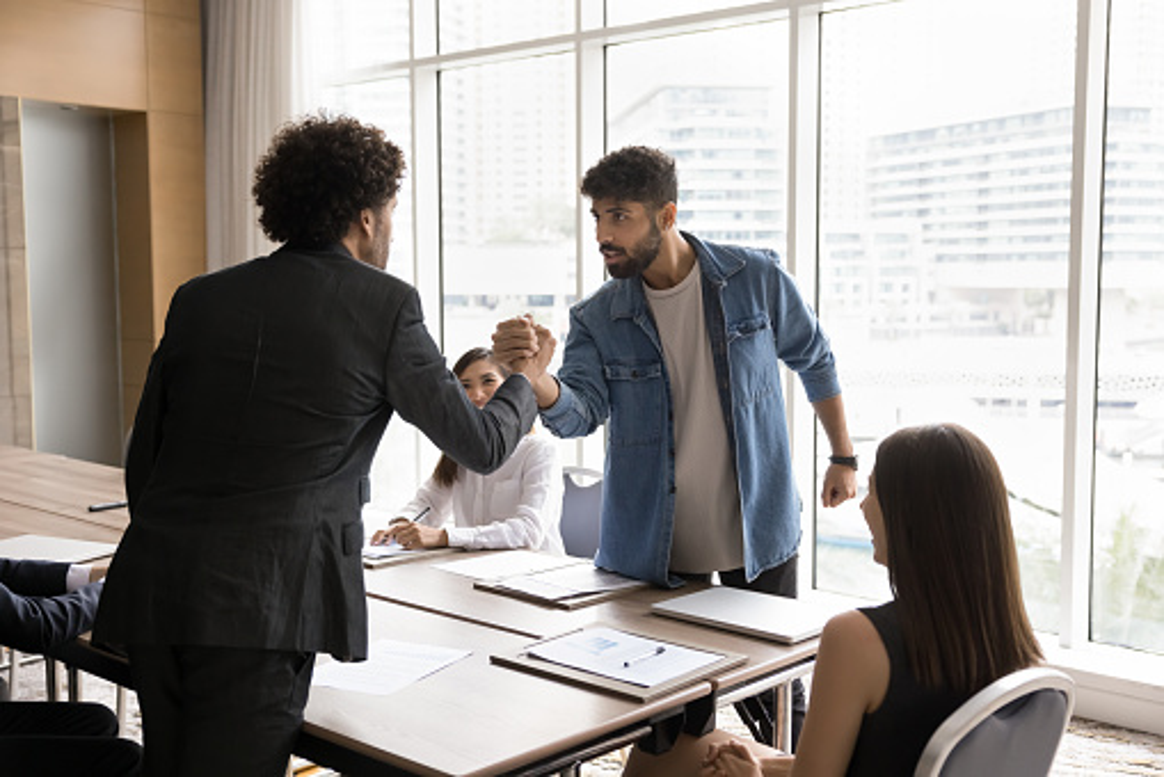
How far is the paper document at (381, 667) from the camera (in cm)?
193.1
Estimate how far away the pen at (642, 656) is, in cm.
195.6
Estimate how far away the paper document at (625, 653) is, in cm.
196.3
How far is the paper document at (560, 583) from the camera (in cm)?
248.2
